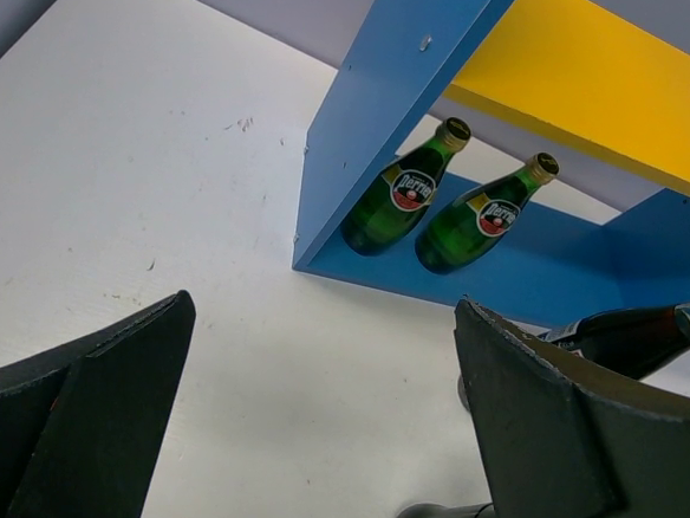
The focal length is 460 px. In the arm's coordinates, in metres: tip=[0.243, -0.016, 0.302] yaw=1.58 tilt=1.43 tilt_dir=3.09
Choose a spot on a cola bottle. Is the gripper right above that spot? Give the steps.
Cola bottle: at (638, 332)
Where the gripper would land: (189, 438)
Gap right in the image ≈ 0.287 m
Gap up in the image ≈ 0.065 m
Image right, in the arm's axes = (cos(yaw), sin(yaw)) = (cos(1.58), sin(1.58)) = (-0.009, 1.000)
Image up, in the arm's axes = (-sin(yaw), cos(yaw)) = (-1.000, -0.009)
Move = gap right × image right + gap up × image up = 0.287 × (-0.009, 1.000) + 0.065 × (-1.000, -0.009) = (-0.068, 0.286) m
Goal = tip + move = (0.243, -0.016) + (-0.068, 0.286) = (0.175, 0.270) m
Length of the move = √((-0.068)² + 0.286²) = 0.294 m
Lined up (within 0.02 m)? 0.294 ≥ 0.02, so no
